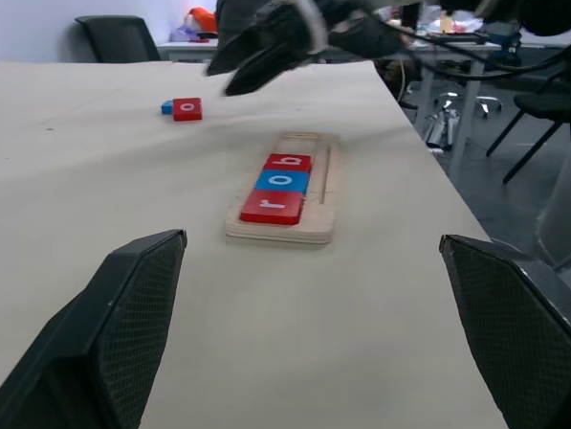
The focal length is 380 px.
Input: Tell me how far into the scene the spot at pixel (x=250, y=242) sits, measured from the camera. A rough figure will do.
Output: Estimated at 193 millimetres.
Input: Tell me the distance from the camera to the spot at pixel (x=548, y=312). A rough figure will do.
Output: 61 millimetres from the camera.
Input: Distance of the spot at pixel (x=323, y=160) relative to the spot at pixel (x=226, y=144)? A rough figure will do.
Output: Roughly 95 millimetres in a straight line.
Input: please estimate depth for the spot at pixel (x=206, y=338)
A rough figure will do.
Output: The spot at pixel (x=206, y=338) sits about 130 millimetres away.
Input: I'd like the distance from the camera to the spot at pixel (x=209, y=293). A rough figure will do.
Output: Roughly 156 millimetres from the viewpoint.
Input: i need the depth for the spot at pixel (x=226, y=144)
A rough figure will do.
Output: Roughly 321 millimetres from the viewpoint.
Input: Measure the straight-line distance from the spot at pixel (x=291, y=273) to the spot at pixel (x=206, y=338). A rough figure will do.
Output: Looks like 53 millimetres.
